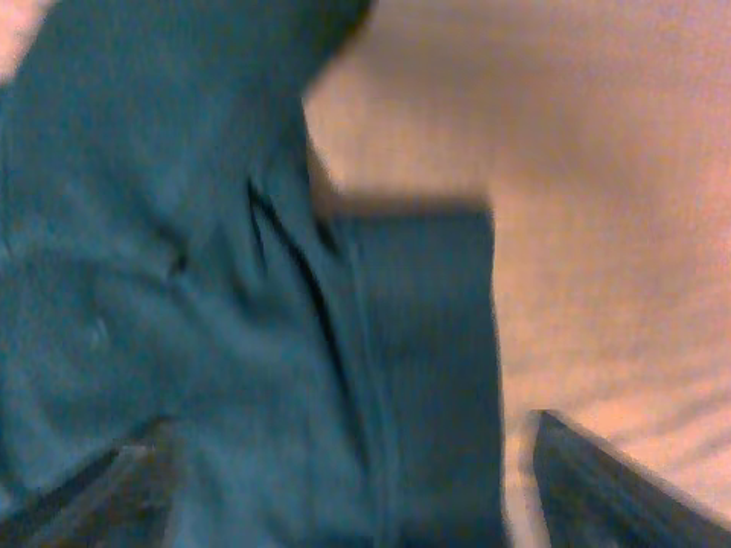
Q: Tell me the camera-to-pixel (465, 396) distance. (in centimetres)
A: Somewhere near 23.4 cm.
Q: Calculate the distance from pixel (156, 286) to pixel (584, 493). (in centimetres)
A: It comes to 19.0 cm.
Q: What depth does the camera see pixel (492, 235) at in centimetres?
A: Maybe 22.9 cm.
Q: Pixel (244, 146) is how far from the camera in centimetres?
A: Maybe 21.3 cm.
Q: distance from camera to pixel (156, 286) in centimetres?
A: Pixel (156, 286) sits about 21.4 cm away.
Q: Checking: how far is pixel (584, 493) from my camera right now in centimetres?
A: Roughly 7.2 cm.
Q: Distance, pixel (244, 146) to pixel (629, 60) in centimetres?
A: About 18.1 cm apart.
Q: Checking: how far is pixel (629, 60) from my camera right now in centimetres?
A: It's 23.0 cm away.
